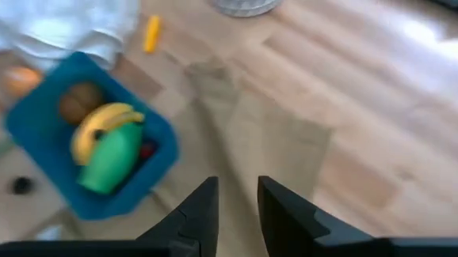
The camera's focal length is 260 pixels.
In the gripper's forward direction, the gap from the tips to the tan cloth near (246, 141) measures 19 cm.
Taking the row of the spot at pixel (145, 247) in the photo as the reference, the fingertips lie above it.
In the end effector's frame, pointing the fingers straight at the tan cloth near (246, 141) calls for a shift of 2 cm to the right and 5 cm down.
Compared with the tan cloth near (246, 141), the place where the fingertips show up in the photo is lower.
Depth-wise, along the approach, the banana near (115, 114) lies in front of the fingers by 22 cm.
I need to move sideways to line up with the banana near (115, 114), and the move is 14 cm to the left.
